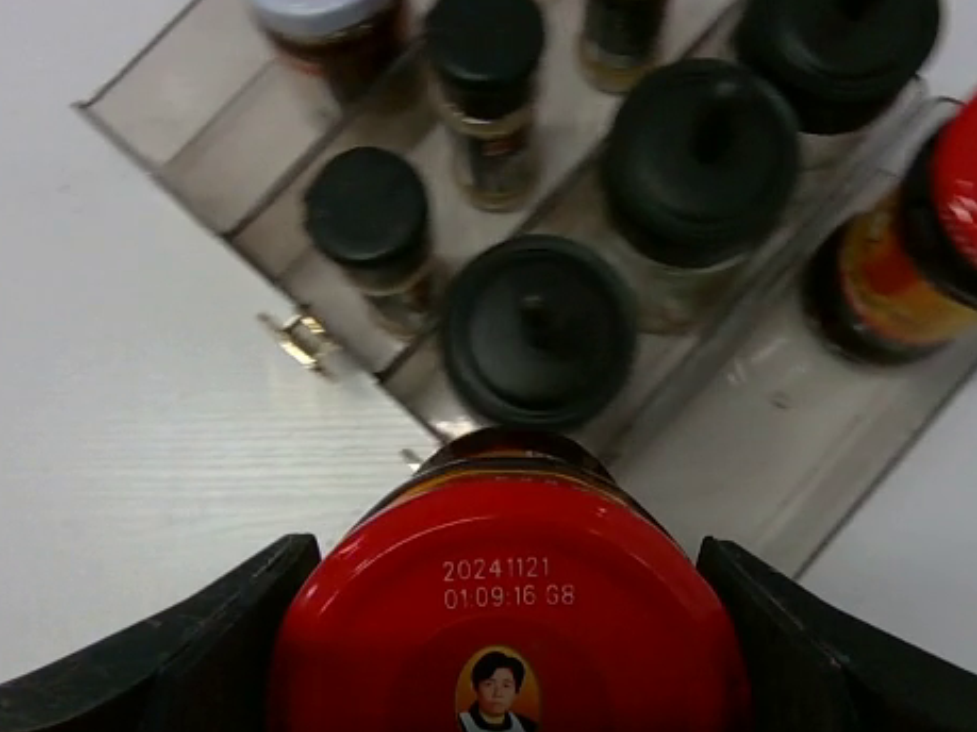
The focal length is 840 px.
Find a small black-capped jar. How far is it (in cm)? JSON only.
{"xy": [482, 30], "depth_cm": 26.6}
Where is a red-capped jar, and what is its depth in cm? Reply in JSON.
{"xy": [509, 694], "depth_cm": 10.3}
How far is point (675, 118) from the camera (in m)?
0.252
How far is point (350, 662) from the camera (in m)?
0.103
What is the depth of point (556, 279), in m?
0.250
